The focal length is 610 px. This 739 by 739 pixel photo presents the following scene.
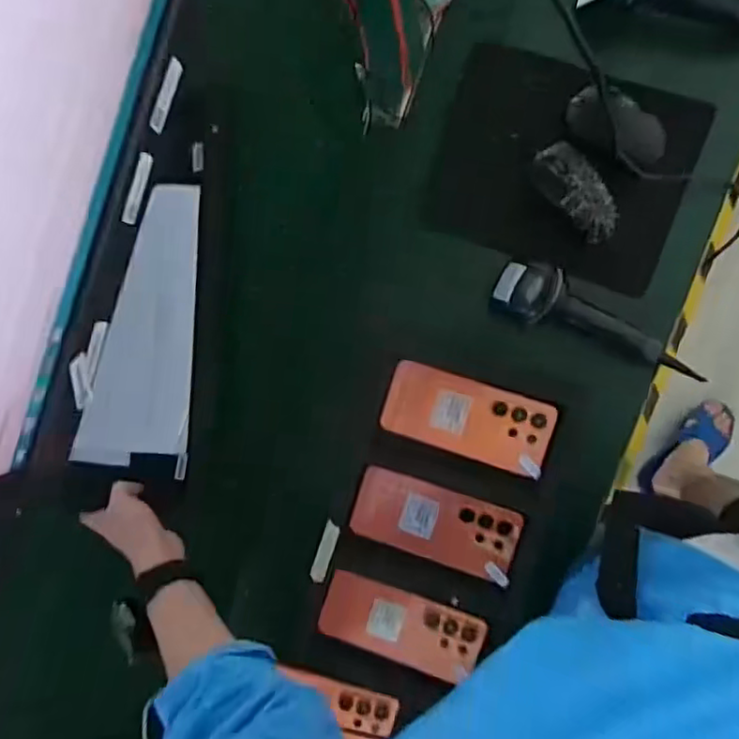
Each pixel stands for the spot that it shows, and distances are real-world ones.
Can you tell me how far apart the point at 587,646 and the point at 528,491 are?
22.7 cm

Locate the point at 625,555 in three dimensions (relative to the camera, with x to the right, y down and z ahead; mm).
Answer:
(234, 170, 558)

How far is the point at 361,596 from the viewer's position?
648 millimetres

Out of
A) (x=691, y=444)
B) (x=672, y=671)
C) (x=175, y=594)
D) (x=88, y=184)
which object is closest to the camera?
(x=88, y=184)

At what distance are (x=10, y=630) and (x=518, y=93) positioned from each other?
737 millimetres

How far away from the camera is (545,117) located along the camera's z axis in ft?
2.076

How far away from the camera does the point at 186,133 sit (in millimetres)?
639

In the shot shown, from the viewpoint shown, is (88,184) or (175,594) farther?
(175,594)

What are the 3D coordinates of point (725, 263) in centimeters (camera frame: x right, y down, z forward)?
(76.3, -22.6, 131.3)

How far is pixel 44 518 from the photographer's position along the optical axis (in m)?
0.627

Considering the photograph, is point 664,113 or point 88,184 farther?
point 664,113

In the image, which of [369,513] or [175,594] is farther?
[369,513]

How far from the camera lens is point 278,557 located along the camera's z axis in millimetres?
657

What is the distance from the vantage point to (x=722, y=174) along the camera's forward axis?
638 mm

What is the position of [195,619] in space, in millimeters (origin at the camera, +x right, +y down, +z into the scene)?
(-164, 236, 578)

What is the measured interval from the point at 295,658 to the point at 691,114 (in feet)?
2.297

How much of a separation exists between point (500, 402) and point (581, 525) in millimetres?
149

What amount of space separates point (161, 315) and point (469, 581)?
436mm

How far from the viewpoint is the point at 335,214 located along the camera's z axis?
0.672 m

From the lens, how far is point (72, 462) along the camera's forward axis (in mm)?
635

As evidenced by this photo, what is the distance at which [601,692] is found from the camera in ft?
1.216

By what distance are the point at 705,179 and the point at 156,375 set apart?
624mm

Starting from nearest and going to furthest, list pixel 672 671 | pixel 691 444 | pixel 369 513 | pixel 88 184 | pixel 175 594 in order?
pixel 88 184 → pixel 672 671 → pixel 175 594 → pixel 369 513 → pixel 691 444
